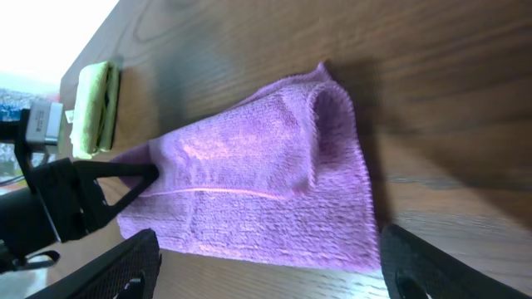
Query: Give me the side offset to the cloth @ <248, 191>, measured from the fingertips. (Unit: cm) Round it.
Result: left: 1 cm
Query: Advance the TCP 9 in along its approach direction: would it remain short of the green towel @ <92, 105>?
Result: yes
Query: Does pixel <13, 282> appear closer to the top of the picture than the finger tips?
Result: no
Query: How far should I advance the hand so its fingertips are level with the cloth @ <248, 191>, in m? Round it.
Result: 0.09 m
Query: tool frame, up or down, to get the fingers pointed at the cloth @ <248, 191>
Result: down
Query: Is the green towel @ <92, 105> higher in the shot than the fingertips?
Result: yes
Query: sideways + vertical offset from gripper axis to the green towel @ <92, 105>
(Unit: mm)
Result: left: 266 mm / down: 39 mm
